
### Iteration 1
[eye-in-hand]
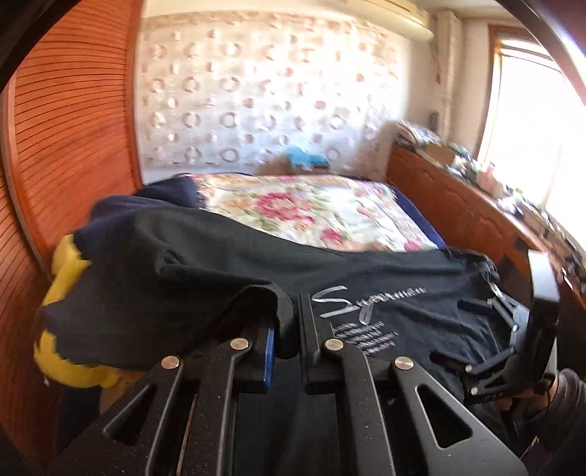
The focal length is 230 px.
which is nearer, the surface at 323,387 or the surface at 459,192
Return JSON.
{"value": "surface at 323,387"}
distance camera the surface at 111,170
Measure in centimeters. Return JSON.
{"value_cm": 66}

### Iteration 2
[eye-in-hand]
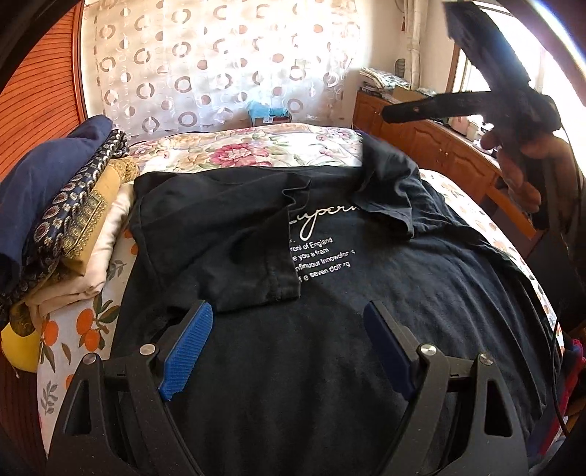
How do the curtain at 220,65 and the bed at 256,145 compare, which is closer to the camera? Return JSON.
{"value": "bed"}
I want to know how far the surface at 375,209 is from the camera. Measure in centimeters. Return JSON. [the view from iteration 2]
{"value_cm": 26}
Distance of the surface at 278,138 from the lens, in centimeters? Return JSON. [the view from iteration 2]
{"value_cm": 105}
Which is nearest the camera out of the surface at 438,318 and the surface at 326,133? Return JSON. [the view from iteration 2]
{"value": "surface at 438,318"}
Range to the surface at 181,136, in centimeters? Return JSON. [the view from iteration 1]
{"value_cm": 163}
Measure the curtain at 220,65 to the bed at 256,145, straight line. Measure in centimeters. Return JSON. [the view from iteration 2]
{"value_cm": 106}
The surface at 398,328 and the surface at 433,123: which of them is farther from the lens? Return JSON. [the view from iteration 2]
{"value": "surface at 433,123"}
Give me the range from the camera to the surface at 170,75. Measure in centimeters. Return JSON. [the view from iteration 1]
{"value_cm": 126}
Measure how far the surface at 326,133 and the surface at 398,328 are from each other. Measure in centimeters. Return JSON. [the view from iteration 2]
{"value_cm": 132}
